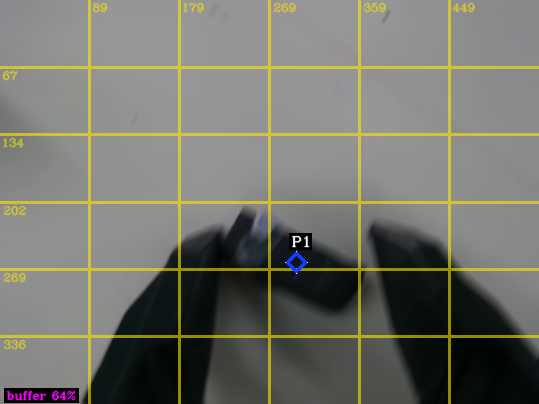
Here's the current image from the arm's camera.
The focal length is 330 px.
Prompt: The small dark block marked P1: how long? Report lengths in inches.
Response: Approx. 1.5 inches

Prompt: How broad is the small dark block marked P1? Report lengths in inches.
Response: Approx. 0.6 inches

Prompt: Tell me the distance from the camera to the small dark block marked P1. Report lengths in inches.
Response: Approx. 3.5 inches

